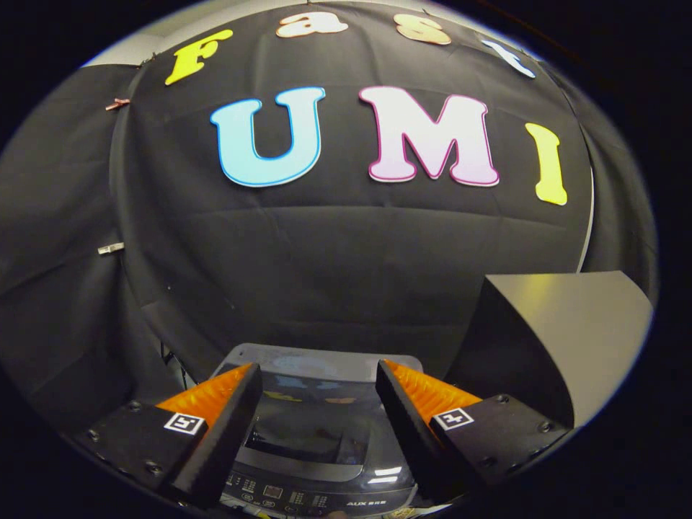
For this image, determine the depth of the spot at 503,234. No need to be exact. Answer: I'd estimate 0.54 metres.
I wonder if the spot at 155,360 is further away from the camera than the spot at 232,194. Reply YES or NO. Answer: YES.
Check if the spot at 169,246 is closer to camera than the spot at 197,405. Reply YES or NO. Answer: NO.
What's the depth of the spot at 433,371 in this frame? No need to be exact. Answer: 0.69 metres or so.
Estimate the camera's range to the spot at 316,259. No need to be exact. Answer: Its depth is about 0.59 metres.
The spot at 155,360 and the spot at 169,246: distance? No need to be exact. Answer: approx 0.57 metres
